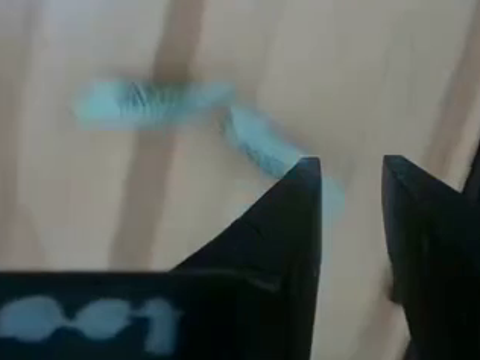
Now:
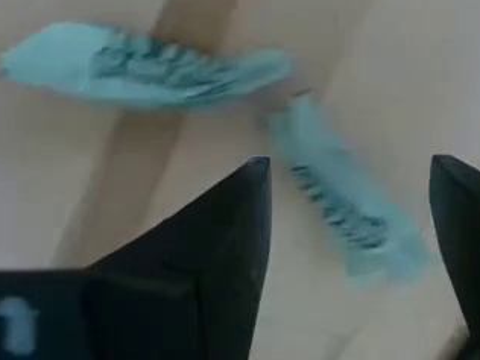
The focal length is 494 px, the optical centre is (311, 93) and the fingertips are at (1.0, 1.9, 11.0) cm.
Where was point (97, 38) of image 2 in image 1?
[123, 90]
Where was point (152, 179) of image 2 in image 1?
[163, 170]
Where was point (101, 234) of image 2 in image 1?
[137, 215]
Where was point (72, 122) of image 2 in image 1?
[112, 139]
